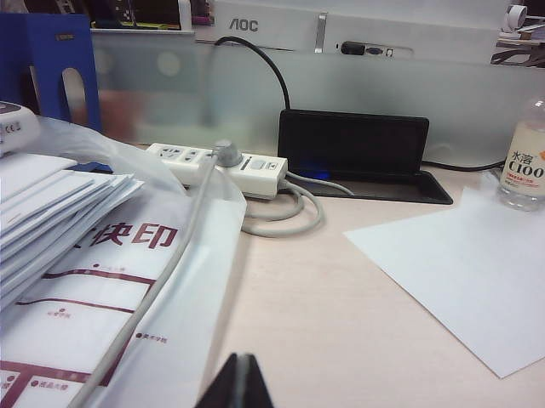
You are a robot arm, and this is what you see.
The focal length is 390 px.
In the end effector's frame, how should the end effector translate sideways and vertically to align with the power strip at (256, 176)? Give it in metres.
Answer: 0.022 to the left; 0.118 down
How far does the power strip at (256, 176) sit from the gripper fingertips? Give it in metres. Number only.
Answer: 0.384
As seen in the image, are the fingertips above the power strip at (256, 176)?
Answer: no
